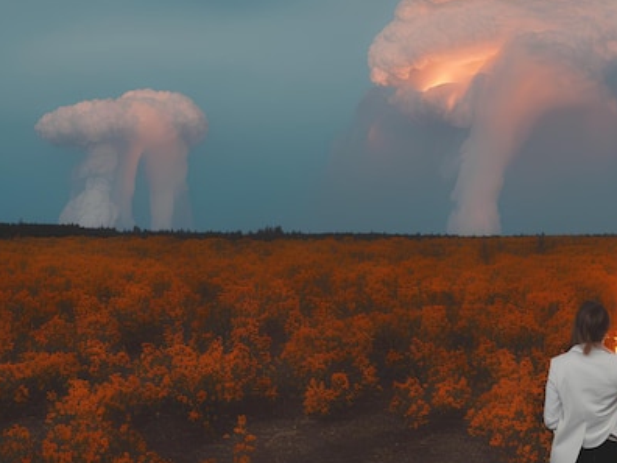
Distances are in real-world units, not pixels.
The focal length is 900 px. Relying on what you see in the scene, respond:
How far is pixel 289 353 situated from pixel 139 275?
8.42 m

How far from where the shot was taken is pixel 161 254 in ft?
102

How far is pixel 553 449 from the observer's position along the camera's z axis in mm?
5582

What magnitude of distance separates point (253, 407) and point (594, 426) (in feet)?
26.0

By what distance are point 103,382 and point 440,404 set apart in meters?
4.88

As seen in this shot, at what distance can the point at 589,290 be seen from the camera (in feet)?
63.5

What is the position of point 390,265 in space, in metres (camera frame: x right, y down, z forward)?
(2.19, 0.92, 24.05)

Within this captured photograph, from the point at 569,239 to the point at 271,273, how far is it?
72.7ft

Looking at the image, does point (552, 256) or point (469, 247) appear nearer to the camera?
point (552, 256)

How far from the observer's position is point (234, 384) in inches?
493

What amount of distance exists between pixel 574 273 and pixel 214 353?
1229cm

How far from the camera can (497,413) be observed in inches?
411

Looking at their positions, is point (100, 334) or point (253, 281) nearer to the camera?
point (100, 334)

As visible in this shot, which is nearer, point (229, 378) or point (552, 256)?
point (229, 378)

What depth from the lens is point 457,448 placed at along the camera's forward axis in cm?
1091

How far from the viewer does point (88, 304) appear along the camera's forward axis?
17.2 meters

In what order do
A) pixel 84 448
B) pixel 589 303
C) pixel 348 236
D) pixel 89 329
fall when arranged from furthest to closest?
pixel 348 236 → pixel 89 329 → pixel 84 448 → pixel 589 303

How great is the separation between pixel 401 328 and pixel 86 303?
621 cm

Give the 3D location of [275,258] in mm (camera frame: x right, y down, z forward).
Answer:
(-1016, 808, 27520)

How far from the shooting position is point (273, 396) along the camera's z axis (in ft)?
42.0

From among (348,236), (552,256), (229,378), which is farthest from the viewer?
(348,236)

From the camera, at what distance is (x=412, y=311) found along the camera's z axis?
1593 centimetres

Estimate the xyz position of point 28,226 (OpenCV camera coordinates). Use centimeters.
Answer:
(-1566, -26, 5126)
